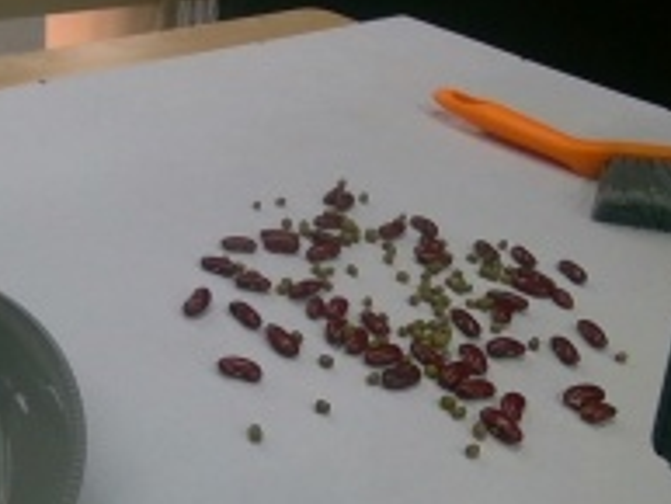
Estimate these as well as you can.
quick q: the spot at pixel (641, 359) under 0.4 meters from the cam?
yes

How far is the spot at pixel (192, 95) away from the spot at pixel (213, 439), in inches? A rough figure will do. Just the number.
12

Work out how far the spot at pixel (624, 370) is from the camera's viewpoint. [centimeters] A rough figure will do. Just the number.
32

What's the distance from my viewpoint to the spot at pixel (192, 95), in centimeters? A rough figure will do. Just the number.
48

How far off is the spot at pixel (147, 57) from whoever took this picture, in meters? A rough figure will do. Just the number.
0.58

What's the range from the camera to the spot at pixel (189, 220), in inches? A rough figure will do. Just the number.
14

